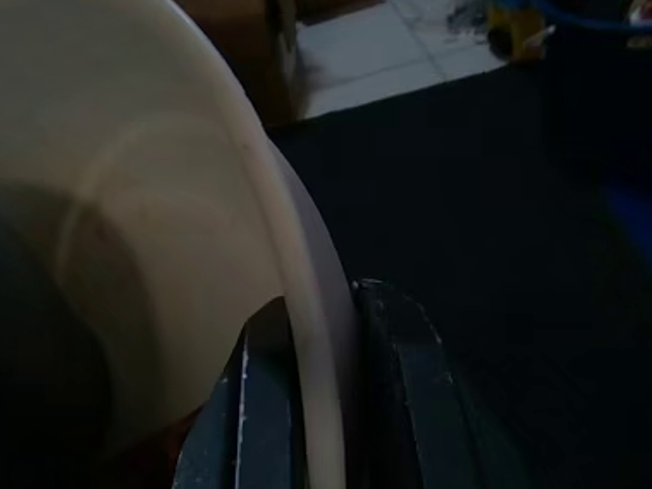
[request] Which one is closer to the lens, the spot at (358,312) or the spot at (439,472), in this image?
[reply] the spot at (439,472)
[request] Measure the spot at (52,37) to the spot at (439,472), straight line.
[reply] 0.099 m
[request] I'd like the distance from the camera to the spot at (141,104).
[reply] 0.132 m
[request] Determine whether the spot at (604,362) is positioned farther from the camera than the spot at (295,309).
[reply] yep
[request] Is the spot at (441,55) more than 3 m from where the picture was taken?
[reply] nope
[request] The spot at (358,312) from the spot at (441,55), distance?
[reply] 1.434 m
[request] Where along the depth axis is the spot at (52,37), counting from the camera?
[reply] 0.121 m
[request] Tell me the distance between the spot at (141,104) and the spot at (604,362).
[reply] 0.883 m
